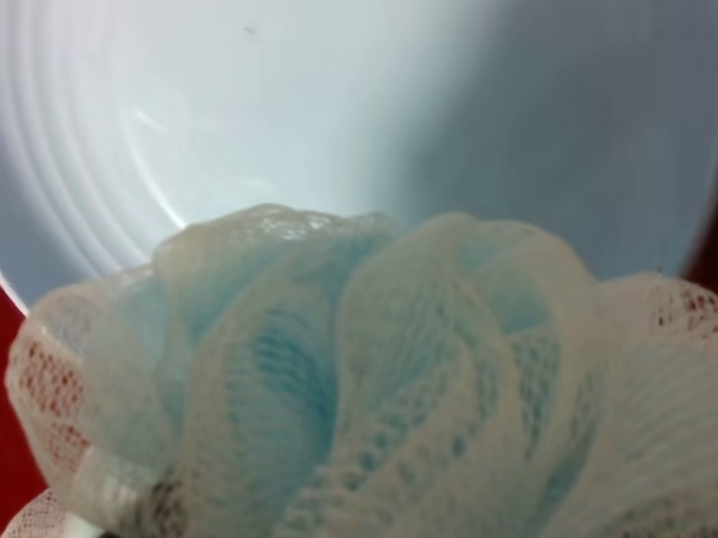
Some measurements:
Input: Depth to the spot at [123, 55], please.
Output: 25.1 cm
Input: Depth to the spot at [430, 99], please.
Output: 24.1 cm
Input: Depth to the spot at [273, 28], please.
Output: 24.3 cm
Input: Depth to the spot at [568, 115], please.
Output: 23.5 cm
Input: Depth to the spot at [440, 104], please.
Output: 24.1 cm
